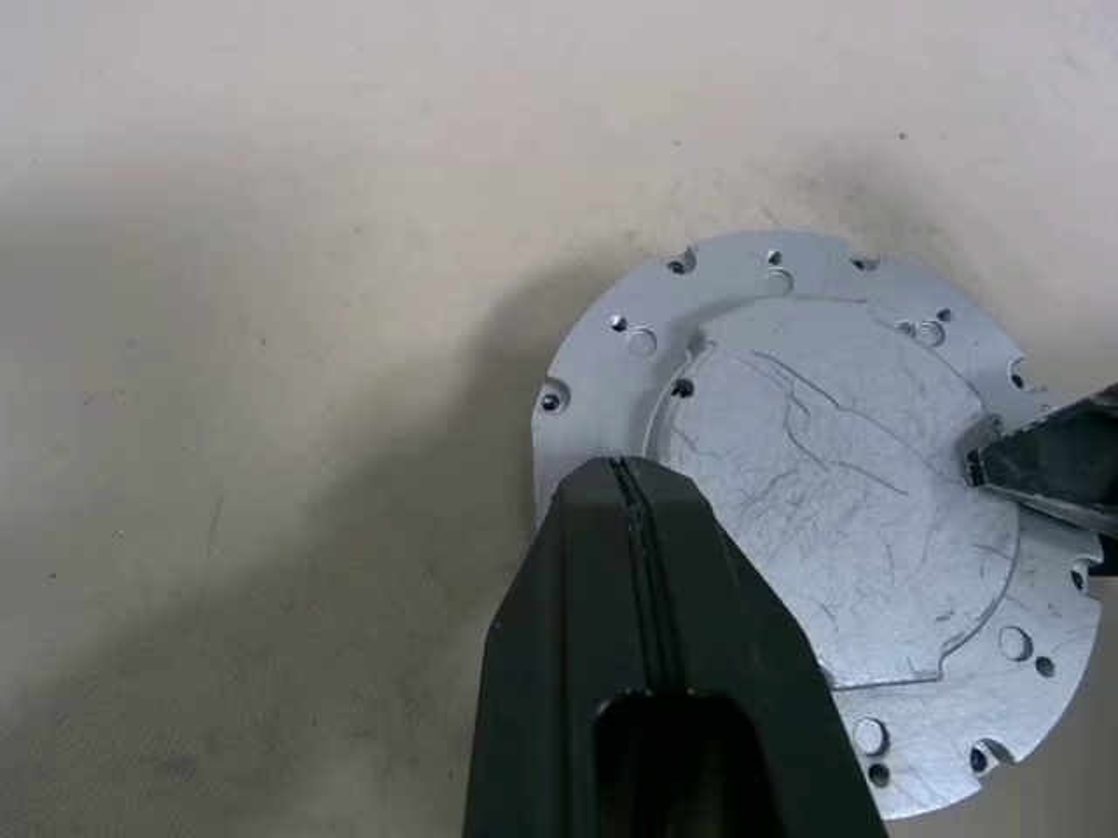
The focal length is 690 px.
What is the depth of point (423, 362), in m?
0.13
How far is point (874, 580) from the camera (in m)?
0.10
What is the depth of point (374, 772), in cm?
9.9
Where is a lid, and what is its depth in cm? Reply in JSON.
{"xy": [821, 507], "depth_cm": 10.3}
